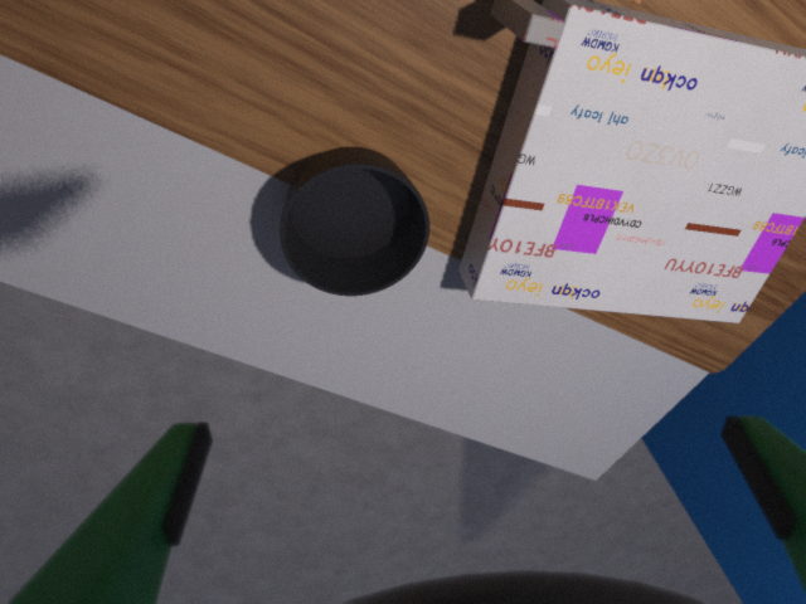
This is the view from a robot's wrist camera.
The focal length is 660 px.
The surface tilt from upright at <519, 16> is 0 deg.
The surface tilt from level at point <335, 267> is 81 deg.
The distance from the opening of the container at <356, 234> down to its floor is 0.035 m.
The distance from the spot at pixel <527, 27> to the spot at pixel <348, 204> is 0.158 m.
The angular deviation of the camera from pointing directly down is 37 deg.
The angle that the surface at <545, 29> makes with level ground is 0 deg.
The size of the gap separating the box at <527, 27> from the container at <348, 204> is 0.097 m.
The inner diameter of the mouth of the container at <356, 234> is 0.086 m.
